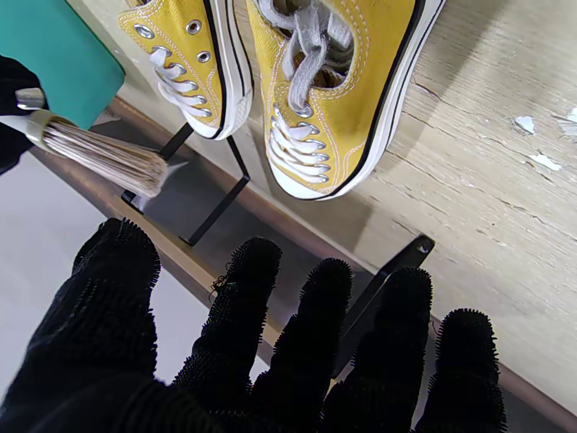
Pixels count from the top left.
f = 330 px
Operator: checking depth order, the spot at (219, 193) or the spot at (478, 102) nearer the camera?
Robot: The spot at (478, 102).
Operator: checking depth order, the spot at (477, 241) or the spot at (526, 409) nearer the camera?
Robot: The spot at (477, 241).
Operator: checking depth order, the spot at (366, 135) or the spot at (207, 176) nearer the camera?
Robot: The spot at (366, 135).
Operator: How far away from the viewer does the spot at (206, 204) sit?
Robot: Somewhere near 0.632 m.
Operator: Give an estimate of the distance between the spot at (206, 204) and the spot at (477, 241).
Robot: Somewhere around 0.484 m.
